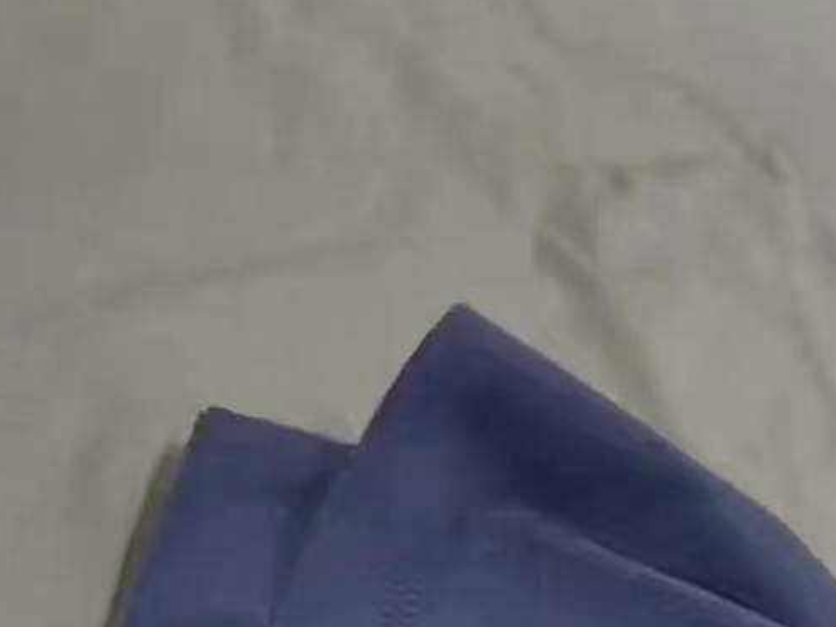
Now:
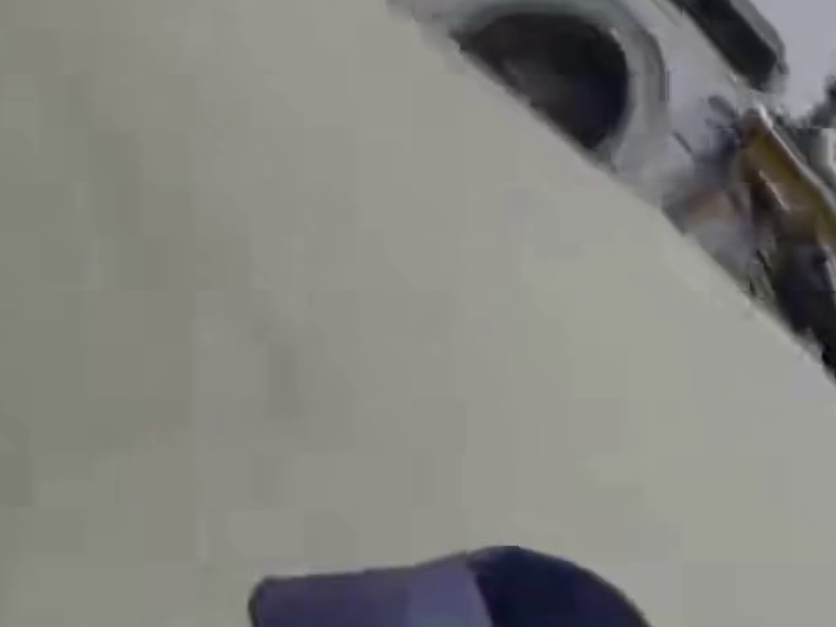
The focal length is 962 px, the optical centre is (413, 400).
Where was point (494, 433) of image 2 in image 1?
out of view
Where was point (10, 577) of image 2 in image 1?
[613, 315]
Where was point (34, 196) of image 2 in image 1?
[460, 22]
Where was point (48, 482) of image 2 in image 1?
[602, 237]
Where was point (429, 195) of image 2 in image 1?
out of view
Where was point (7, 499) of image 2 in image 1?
[577, 253]
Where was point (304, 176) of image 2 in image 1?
out of view
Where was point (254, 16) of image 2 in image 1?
out of view
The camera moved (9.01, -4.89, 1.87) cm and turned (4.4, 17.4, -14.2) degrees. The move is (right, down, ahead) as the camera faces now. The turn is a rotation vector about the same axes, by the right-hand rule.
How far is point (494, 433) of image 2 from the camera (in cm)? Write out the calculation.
Same point in image 1: out of view, so can't triangulate
Depth by eye ≈ 51.7 cm
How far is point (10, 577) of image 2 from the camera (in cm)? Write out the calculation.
Same point in image 1: (613, 315)
Lens distortion: too large to triangulate
Depth by eye ≈ 25.4 cm
